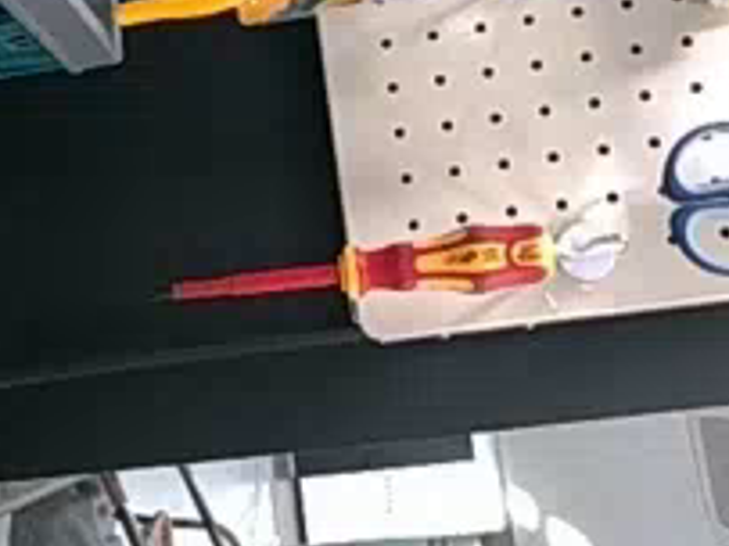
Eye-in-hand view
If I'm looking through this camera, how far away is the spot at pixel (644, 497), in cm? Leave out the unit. 418.8
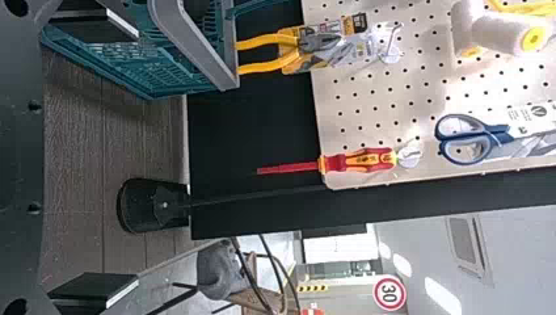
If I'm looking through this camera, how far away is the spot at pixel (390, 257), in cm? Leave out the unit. 423.7
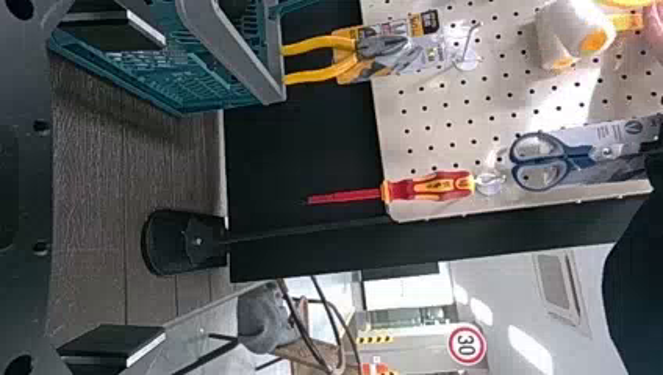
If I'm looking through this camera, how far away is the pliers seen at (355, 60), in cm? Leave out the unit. 41.2
